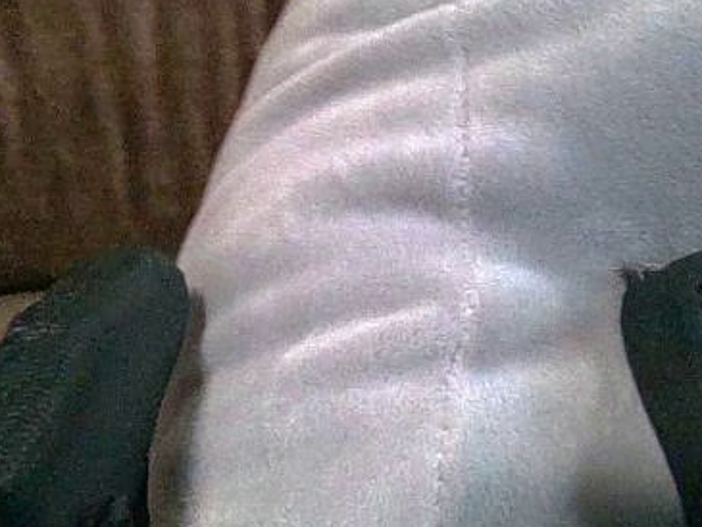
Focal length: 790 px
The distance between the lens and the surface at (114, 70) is 0.512 metres.
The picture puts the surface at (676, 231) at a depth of 0.108 metres.
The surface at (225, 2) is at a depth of 0.503 metres.
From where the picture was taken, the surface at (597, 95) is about 0.110 metres away.
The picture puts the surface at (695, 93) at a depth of 0.105 metres.
